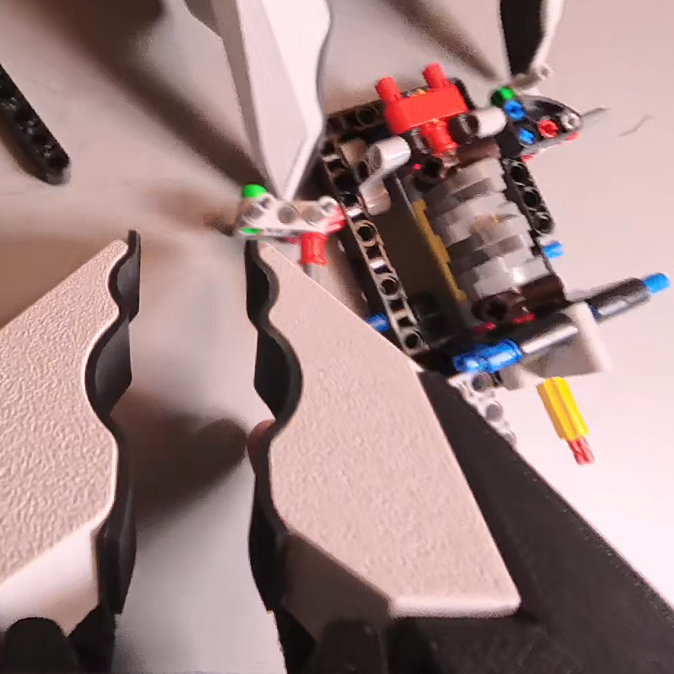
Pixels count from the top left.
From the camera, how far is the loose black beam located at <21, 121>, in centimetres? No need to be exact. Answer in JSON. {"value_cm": 15}
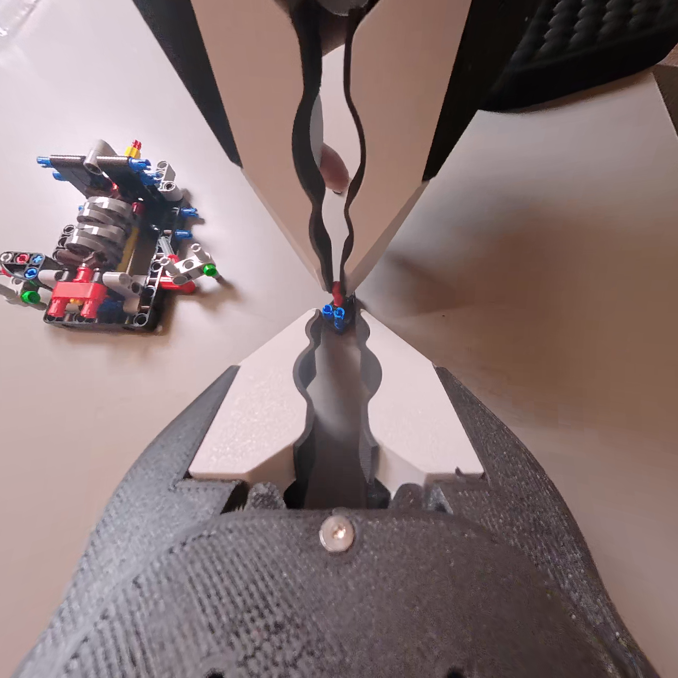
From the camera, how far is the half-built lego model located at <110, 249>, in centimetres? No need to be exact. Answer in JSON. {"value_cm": 15}
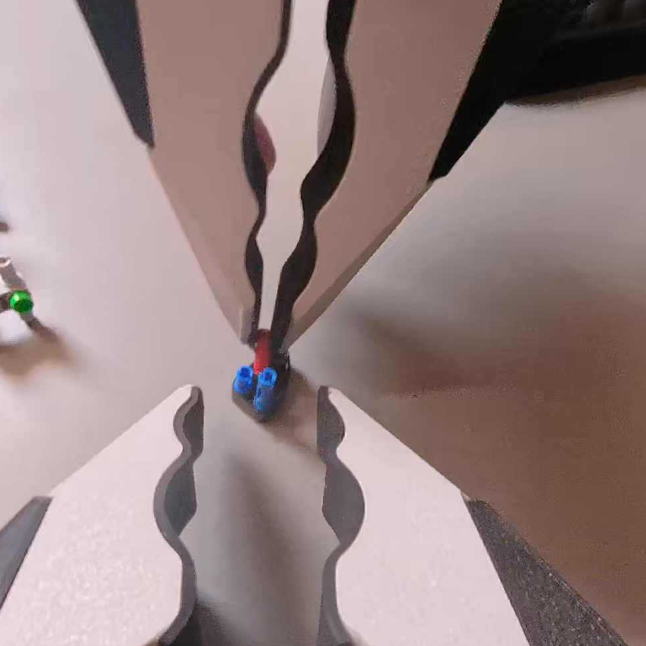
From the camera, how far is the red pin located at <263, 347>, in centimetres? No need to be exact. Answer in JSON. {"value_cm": 16}
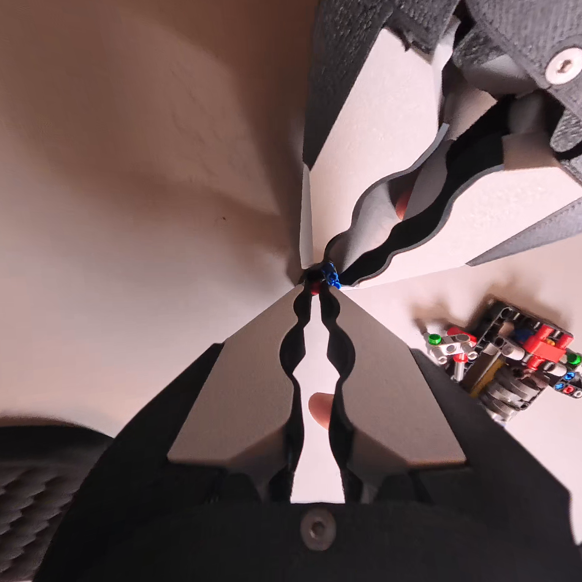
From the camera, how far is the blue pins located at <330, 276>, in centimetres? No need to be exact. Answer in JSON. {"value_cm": 15}
